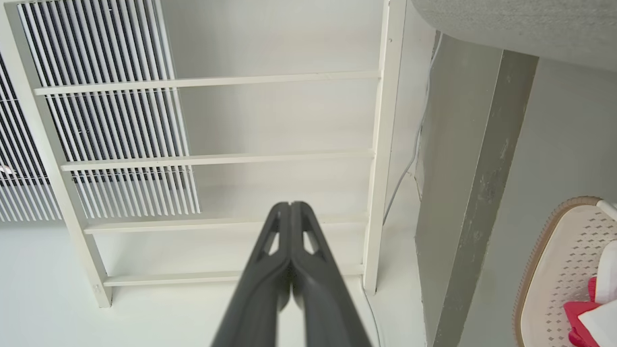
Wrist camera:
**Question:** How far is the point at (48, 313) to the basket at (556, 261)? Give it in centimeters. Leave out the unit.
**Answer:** 128.6

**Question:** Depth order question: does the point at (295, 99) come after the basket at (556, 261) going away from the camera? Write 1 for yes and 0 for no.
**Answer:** 1

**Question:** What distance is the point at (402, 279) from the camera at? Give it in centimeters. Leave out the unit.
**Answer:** 106.9

